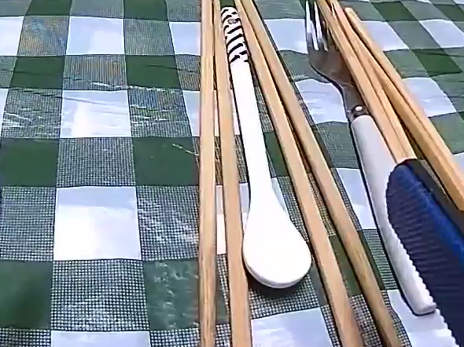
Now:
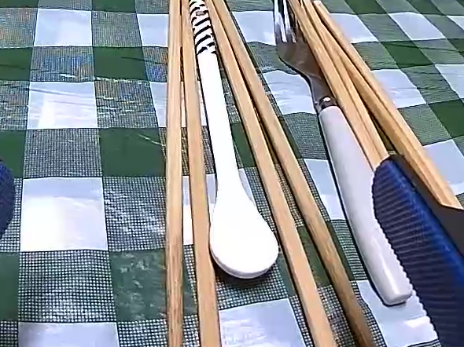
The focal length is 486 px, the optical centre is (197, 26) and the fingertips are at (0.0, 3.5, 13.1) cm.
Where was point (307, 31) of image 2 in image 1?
[338, 39]
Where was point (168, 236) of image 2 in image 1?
[201, 245]
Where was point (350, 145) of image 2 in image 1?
[381, 154]
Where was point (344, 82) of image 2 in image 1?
[375, 91]
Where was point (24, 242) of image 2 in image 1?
[58, 252]
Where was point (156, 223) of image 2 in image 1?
[190, 232]
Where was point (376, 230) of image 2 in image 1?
[396, 236]
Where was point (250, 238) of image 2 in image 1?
[285, 248]
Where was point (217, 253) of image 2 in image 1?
[250, 262]
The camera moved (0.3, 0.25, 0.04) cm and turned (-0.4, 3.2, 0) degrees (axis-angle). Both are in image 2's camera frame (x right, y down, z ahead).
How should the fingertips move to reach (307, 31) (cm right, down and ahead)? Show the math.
Same point in image 1: (338, 39)
Lens distortion: small
With the camera's turn undone = (338, 39) rotated by (0.4, -3.2, 0) degrees = (309, 35)
Shift in y = 35 − 31 = 4 px, too small to triangulate
Depth by eye ≈ 26.4 cm
Right of the camera = (x − centre x) × depth / focal length = (307 − 197) × 26.4 / 486 = 6.0 cm
Down from the camera = (y − centre y) × depth / focal length = (31 − 26) × 26.4 / 486 = 0.3 cm
From the fingertips = (right, down, depth) − fingertips = (6.0, 0.3, 26.4) − (0.0, 3.5, 13.1) = (6.0, -3.2, 13.3) cm
Between the fingers? no
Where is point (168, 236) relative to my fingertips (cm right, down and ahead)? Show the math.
Same point in image 1: (201, 245)
Lens distortion: too large to triangulate
Depth by eye ≈ 15.8 cm
Right of the camera ≈ -1.0 cm
Down from the camera ≈ 7.3 cm
From the fingertips = (right, down, depth) − fingertips = (-1.0, 7.3, 15.8) − (0.0, 3.5, 13.1) = (-1.0, 3.8, 2.7) cm
Between the fingers? no
